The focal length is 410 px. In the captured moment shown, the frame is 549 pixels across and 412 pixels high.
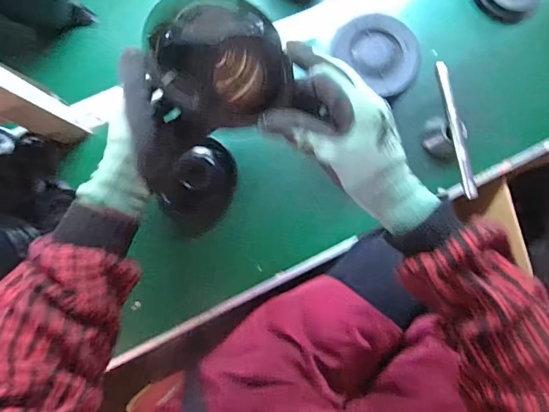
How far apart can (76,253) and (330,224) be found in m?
0.397

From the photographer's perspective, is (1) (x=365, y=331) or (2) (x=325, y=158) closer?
(2) (x=325, y=158)

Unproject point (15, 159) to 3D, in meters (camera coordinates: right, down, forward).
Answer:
(-0.370, -0.069, 0.601)

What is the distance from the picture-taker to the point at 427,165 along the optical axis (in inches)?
26.09

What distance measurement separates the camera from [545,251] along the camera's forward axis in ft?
3.281

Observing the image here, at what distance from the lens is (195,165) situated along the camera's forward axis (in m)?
0.635

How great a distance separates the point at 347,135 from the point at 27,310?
0.292 m

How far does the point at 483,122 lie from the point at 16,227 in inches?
28.68

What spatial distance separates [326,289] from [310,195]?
0.557 ft

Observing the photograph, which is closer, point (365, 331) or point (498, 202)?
point (365, 331)

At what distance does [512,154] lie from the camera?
0.661m

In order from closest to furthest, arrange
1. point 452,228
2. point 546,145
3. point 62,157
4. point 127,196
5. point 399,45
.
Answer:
1. point 452,228
2. point 127,196
3. point 399,45
4. point 62,157
5. point 546,145

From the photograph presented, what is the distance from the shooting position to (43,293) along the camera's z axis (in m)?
0.347

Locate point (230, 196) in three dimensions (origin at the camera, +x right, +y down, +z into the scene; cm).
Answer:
(-6.7, -1.8, 64.2)

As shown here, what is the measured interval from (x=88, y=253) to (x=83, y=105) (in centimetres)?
33.1

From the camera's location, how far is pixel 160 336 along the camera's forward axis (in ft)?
1.985

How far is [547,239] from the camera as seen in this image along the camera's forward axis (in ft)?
3.279

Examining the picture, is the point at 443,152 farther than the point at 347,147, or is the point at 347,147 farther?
the point at 443,152

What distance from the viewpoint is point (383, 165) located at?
310 mm

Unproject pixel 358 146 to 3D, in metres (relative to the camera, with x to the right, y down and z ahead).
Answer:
(0.067, -0.047, 0.312)

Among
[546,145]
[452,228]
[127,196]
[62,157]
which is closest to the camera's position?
[452,228]

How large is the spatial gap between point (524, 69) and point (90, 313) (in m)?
0.730

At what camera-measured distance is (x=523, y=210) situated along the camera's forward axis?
3.423 ft
